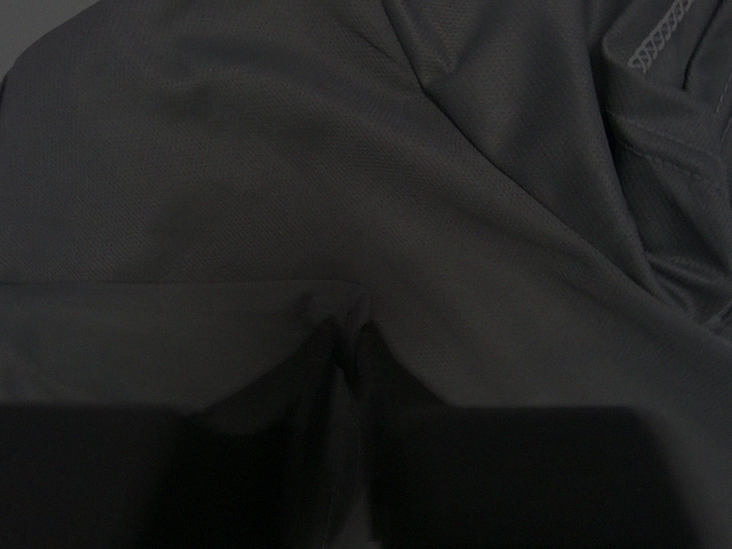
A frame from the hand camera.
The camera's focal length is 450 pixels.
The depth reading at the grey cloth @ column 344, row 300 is 6 inches.
